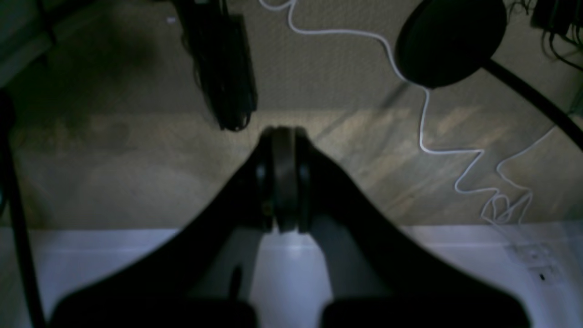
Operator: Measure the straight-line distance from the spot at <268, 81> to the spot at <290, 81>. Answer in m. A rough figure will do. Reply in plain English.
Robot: It comes to 0.05m.
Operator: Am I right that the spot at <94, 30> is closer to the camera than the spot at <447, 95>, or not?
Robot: Yes
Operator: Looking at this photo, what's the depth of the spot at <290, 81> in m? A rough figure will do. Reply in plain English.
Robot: I'd estimate 0.59m.
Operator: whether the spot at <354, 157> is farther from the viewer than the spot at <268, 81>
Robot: Yes
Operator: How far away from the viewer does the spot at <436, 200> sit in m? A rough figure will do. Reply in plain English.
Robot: Maybe 0.93m.
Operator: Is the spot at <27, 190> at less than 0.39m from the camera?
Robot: No
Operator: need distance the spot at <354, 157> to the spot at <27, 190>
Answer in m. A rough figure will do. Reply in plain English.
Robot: Close to 1.12m.
